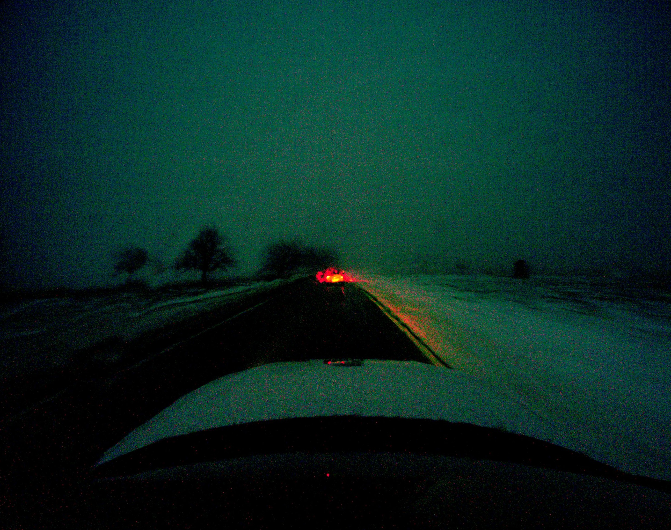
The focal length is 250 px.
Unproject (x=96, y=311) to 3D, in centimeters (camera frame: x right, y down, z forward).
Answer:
(-1098, 212, 1132)

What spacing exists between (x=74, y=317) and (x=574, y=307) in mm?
19580

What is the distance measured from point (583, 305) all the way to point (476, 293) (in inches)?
210

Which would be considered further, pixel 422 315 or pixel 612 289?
pixel 612 289

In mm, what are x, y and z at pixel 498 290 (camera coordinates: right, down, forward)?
(10092, 1715, 15998)

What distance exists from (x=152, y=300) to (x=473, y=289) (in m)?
21.1

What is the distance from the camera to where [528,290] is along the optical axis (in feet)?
52.1

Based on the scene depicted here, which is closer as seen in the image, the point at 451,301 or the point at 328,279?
the point at 451,301

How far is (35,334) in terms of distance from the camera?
6.83 metres

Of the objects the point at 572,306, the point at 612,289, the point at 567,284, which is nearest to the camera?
the point at 572,306

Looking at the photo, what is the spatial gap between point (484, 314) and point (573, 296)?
8.25m

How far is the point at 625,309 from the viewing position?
30.8ft

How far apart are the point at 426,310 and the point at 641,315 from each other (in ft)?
22.8

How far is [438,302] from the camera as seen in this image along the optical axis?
37.5 feet

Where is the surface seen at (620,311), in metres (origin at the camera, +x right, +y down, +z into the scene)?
(10.13, 1.71, 9.08)

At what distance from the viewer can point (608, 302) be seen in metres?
10.9

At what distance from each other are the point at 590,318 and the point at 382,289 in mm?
10288

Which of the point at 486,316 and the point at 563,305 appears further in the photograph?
the point at 563,305

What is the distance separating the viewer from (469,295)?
14.1 m

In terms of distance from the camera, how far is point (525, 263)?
3496cm

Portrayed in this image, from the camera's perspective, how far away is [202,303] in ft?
38.7

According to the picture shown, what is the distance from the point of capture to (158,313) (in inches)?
380

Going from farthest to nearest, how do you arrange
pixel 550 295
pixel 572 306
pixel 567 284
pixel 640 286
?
pixel 567 284 > pixel 640 286 > pixel 550 295 > pixel 572 306
